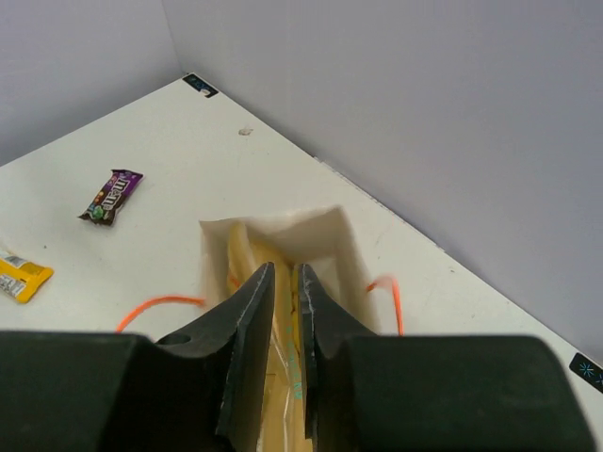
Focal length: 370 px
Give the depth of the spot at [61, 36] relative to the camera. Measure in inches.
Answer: Seen from the camera, the spot at [61, 36] lies at a depth of 28.3 in.
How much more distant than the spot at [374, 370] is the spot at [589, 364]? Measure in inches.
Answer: Subtracting the depth of the spot at [374, 370] from that of the spot at [589, 364] gives 19.9 in.
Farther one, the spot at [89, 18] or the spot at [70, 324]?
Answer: Between the spot at [70, 324] and the spot at [89, 18], the one that lies farther from the camera is the spot at [89, 18].
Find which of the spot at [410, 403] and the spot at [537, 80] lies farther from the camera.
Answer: Of the two, the spot at [410, 403] and the spot at [537, 80], the farther is the spot at [537, 80].
